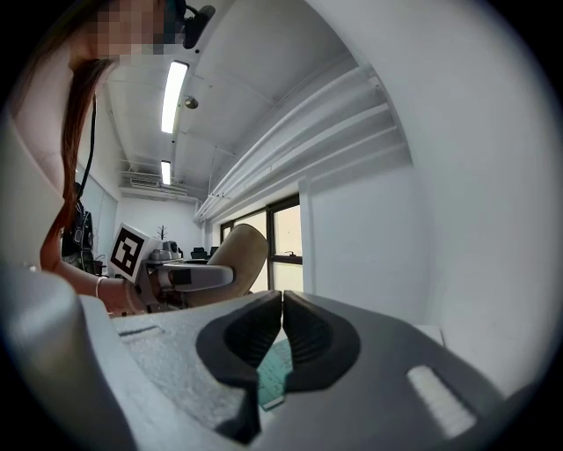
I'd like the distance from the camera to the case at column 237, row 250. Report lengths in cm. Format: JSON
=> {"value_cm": 18.9}
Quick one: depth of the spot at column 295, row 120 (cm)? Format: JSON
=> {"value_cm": 84.0}
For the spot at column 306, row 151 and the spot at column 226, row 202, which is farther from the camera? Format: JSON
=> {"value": "spot at column 226, row 202"}
